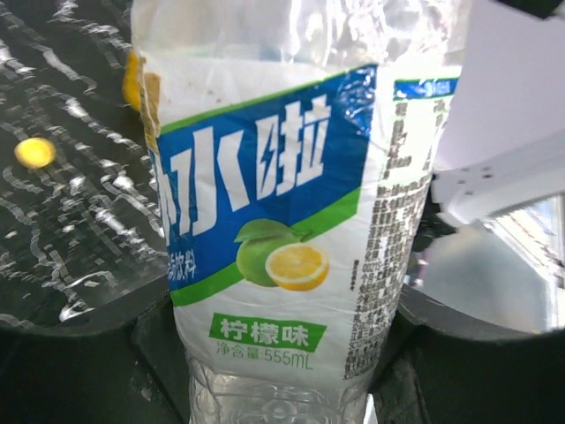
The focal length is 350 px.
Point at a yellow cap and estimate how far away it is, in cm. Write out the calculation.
Position in the image: (33, 152)
Endpoints: (35, 138), (35, 168)
Span in the image = 168 - 138 = 30 px
Real span ≈ 3.4 cm
Distance = focal length × real span / span in the image = 350 × 3.4 / 30 = 39.7 cm
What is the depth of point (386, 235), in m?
0.07
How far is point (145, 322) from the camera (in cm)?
7.9
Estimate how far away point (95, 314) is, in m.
0.08
